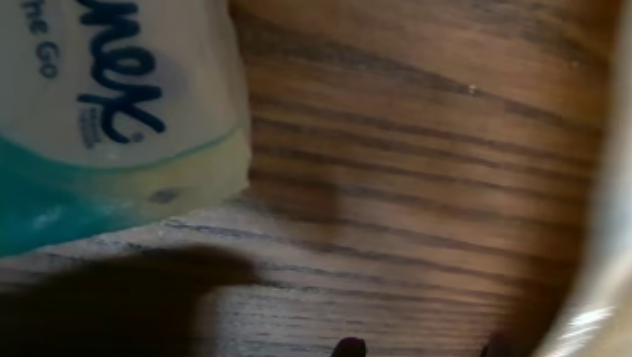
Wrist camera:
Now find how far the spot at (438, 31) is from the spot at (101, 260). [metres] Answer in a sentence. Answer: Between the spot at (101, 260) and the spot at (438, 31), the distance is 0.068 metres.
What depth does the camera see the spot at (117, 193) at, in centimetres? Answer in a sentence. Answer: The range from the camera to the spot at (117, 193) is 6.5 centimetres.
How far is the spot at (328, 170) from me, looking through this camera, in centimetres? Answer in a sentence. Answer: Measured from the camera, the spot at (328, 170) is 10.1 centimetres away.
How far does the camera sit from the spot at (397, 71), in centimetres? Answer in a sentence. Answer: In camera coordinates, the spot at (397, 71) has a depth of 9.4 centimetres.
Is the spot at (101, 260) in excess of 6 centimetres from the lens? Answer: Yes.
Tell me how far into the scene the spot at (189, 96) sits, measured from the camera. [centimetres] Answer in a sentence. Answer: The depth of the spot at (189, 96) is 6.3 centimetres.
